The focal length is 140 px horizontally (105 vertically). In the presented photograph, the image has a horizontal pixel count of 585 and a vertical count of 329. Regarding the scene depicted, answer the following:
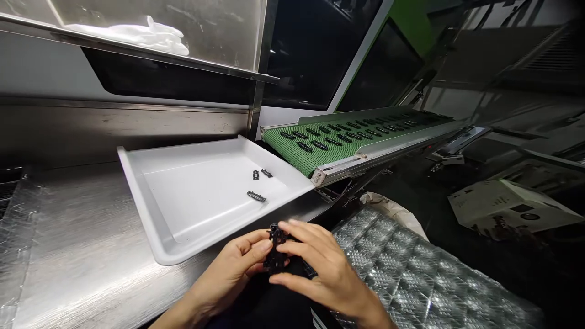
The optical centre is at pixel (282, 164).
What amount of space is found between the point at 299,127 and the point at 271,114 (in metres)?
0.298

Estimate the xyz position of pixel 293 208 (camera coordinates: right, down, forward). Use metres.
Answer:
(0.045, 0.233, 0.582)

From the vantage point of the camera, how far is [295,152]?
17.88 inches

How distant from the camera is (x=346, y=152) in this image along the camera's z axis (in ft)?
1.513

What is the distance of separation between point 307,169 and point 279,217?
32.0 cm

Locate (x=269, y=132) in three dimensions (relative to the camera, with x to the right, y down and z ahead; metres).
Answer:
(-0.049, -0.166, 0.559)

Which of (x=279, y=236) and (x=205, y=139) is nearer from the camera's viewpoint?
(x=279, y=236)

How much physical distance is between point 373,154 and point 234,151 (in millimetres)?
518

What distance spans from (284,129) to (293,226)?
1.539 feet

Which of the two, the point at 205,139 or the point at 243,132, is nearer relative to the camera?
the point at 205,139

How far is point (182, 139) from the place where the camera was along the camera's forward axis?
0.583m

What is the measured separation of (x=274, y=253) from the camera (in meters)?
0.198

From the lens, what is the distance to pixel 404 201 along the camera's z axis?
6.368 feet

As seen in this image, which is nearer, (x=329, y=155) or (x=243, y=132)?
(x=329, y=155)

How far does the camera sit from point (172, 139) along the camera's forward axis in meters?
0.560

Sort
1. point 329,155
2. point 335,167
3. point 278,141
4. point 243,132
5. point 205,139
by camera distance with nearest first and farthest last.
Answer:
point 335,167
point 329,155
point 278,141
point 205,139
point 243,132

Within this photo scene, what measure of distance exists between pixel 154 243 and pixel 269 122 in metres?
0.690

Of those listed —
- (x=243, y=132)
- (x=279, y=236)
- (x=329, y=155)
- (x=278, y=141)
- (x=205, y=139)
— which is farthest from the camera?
(x=243, y=132)

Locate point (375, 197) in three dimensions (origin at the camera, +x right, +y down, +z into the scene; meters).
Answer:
(0.651, 0.300, 1.014)

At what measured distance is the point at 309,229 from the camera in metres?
0.209

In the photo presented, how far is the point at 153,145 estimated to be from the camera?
20.99 inches

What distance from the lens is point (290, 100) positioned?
1.054m

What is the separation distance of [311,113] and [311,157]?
665 millimetres
